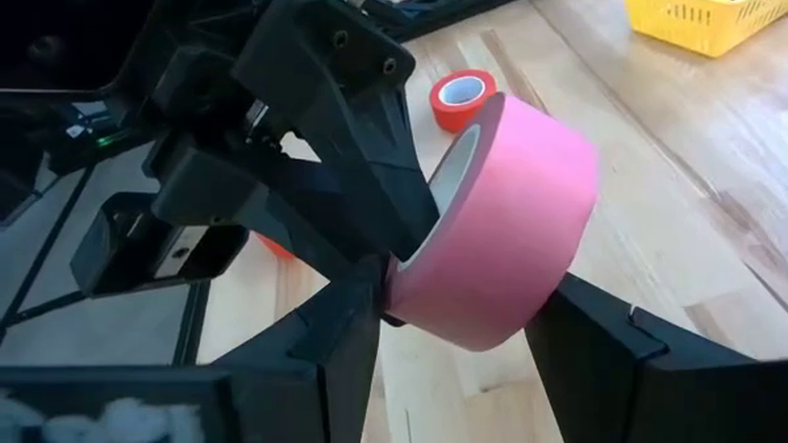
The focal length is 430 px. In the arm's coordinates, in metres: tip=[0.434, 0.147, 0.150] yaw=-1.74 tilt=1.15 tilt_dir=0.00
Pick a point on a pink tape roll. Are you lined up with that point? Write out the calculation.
Pink tape roll: pixel (513, 182)
Where the gripper would land, going straight down: (460, 277)
Offset right in the image ≈ 0.020 m
Offset up in the image ≈ -0.002 m
Image right, in the arm's axes = (cos(yaw), sin(yaw)) = (cos(-1.74), sin(-1.74)) = (-0.168, -0.986)
Image up, in the arm's axes = (-sin(yaw), cos(yaw)) = (0.986, -0.168)
Move = offset right · image right + offset up · image up = 0.020 · (-0.168, -0.986) + (-0.002) · (0.986, -0.168) = (-0.005, -0.019) m
New position = tip + move = (0.434, 0.147) + (-0.005, -0.019) = (0.429, 0.128) m
Distance to move = √((-0.005)² + (-0.019)²) = 0.01965 m
Lined up (within 0.02 m)? 0.01965 < 0.02, so yes
